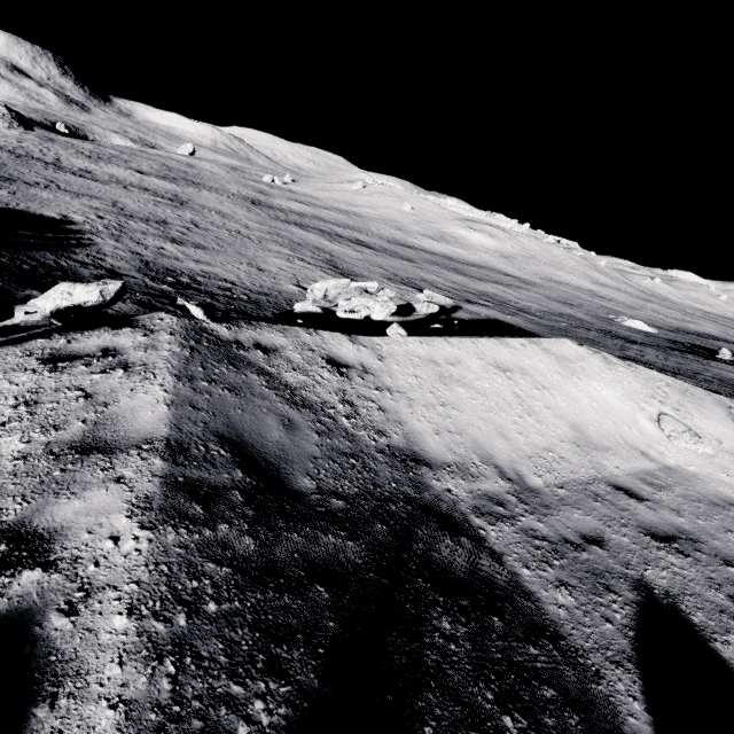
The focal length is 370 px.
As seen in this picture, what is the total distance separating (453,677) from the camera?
9.43 ft

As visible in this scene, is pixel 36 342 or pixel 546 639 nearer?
pixel 546 639

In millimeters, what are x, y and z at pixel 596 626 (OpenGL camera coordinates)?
(2487, -2809, -3969)

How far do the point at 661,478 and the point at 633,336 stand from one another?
160ft

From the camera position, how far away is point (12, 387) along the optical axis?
4641 millimetres

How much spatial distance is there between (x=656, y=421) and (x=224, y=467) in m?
9.73

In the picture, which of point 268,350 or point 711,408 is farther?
point 711,408

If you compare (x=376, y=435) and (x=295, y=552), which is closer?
(x=295, y=552)

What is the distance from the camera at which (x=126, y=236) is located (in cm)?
2892

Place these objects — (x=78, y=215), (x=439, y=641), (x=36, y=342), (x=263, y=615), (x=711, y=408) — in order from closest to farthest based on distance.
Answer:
(x=263, y=615) → (x=439, y=641) → (x=36, y=342) → (x=711, y=408) → (x=78, y=215)

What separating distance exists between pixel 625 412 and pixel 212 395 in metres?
9.17

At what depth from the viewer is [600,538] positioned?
529cm

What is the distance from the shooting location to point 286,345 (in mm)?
6703

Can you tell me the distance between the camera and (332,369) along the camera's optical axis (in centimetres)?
666

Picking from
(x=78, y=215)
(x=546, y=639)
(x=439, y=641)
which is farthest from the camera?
(x=78, y=215)

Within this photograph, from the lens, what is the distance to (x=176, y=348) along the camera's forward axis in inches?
211

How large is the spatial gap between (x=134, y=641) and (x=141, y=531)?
0.83m

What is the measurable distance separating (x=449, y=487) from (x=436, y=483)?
208 millimetres

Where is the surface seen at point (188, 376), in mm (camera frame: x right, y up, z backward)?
(-2394, -131, -4926)

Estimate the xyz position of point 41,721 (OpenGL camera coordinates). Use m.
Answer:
(-1.68, -1.83, -1.90)

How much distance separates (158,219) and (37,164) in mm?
23151

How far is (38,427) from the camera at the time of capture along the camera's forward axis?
401 cm

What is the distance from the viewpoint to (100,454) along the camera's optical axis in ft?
12.0
